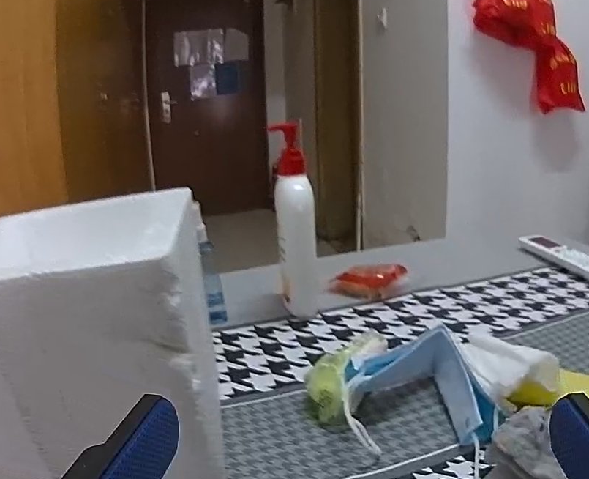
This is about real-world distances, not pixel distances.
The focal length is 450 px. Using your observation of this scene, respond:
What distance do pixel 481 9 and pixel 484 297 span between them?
1.202m

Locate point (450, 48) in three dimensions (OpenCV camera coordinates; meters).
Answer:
(0.502, -0.650, 1.355)

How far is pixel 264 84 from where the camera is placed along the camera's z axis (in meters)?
3.797

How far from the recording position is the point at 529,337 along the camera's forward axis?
1.277 ft

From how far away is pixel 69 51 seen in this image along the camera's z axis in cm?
134.2

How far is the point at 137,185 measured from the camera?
115.33 inches

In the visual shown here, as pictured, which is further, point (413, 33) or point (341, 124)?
point (341, 124)

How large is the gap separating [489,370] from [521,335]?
0.440 feet

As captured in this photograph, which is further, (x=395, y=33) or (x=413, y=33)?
(x=395, y=33)

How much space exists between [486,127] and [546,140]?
0.998ft

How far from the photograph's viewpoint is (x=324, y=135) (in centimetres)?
291.5

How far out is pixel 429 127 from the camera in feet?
5.151

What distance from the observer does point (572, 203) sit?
64.54 inches

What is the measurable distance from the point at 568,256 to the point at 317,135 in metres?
2.536

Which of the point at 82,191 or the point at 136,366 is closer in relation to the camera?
the point at 136,366

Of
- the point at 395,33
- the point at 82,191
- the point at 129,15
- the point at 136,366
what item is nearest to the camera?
the point at 136,366

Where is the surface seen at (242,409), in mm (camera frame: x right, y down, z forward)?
(-44, 132, 337)

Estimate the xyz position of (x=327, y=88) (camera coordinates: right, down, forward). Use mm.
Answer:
(193, -981, 2811)

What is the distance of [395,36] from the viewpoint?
1.718 metres

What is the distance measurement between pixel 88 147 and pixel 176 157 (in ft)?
7.187

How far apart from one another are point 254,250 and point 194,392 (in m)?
2.821

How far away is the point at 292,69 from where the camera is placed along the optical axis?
11.423ft

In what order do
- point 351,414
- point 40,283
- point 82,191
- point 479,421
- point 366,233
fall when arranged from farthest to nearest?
1. point 366,233
2. point 82,191
3. point 351,414
4. point 479,421
5. point 40,283
